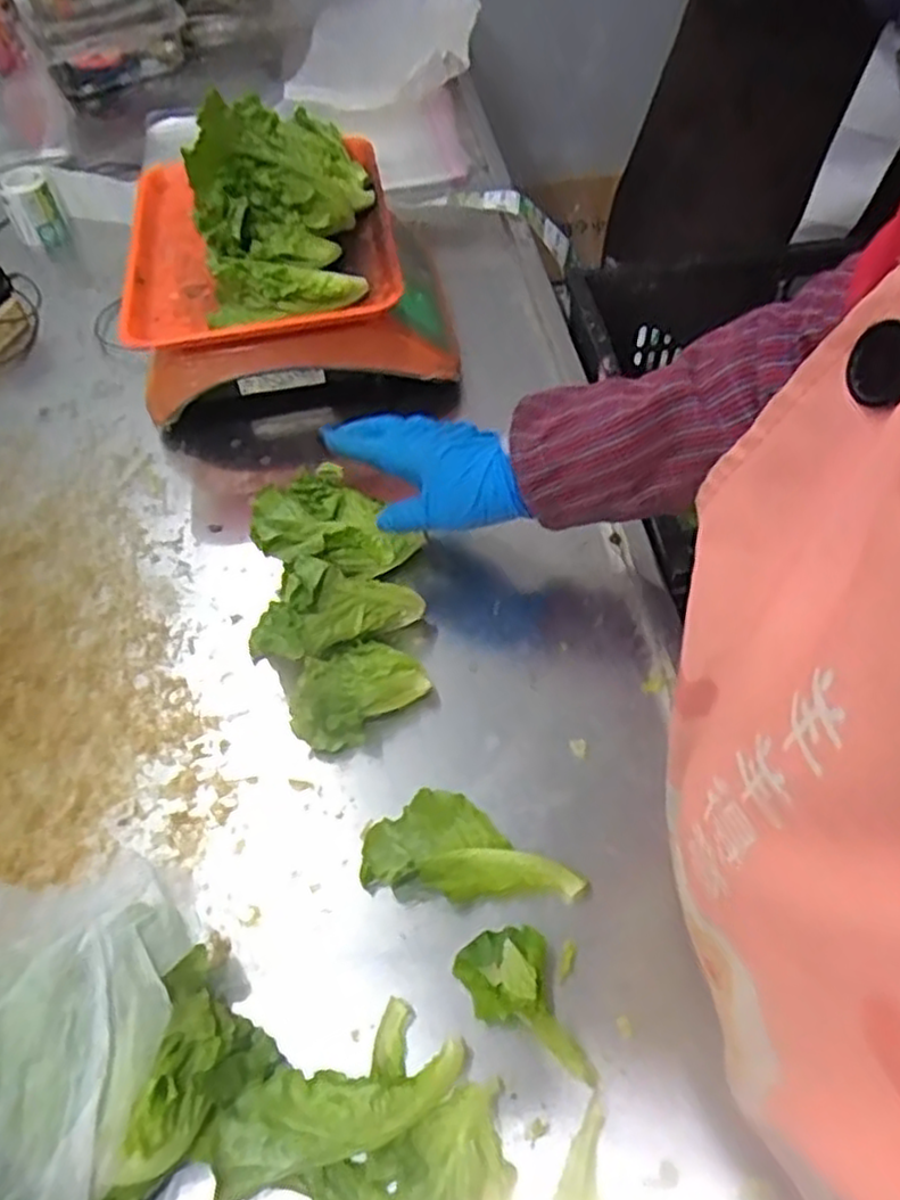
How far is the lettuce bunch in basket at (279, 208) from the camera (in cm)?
68.8
